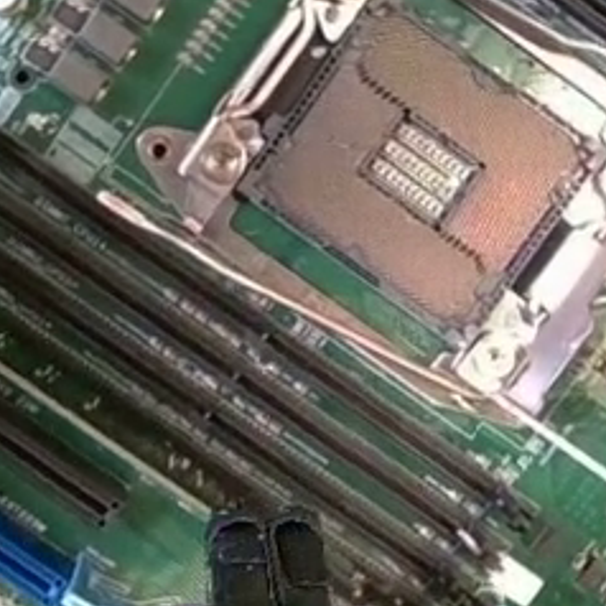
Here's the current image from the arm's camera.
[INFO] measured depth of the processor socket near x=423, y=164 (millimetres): 210
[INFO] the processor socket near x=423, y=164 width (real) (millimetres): 58
